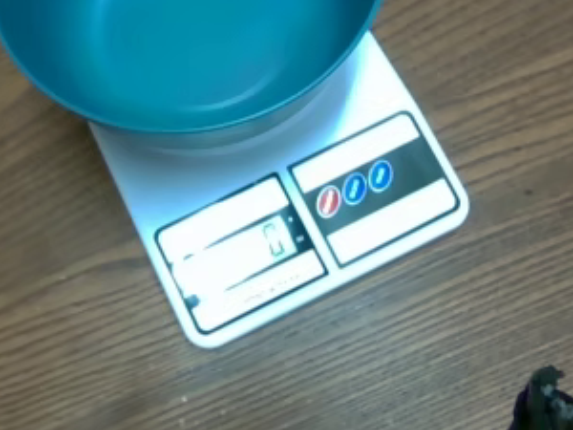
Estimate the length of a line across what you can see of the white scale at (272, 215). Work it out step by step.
Real size ≈ 15.0 cm
Opposite edges: (144, 242), (422, 115)
Size in pixels = √((422 - 144)² + (242 - 115)²) = 306 px
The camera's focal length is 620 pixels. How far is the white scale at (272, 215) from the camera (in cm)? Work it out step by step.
Depth = focal length × real size / size in pixels = 620 × 15.0 / 306 = 30.4 cm
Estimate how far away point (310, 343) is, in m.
0.30
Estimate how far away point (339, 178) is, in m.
0.30
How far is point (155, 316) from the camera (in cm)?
31.1
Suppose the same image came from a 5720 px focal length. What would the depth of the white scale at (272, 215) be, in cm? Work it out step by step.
Depth = focal length × real size / size in pixels = 5720 × 15.0 / 306 = 280.4 cm
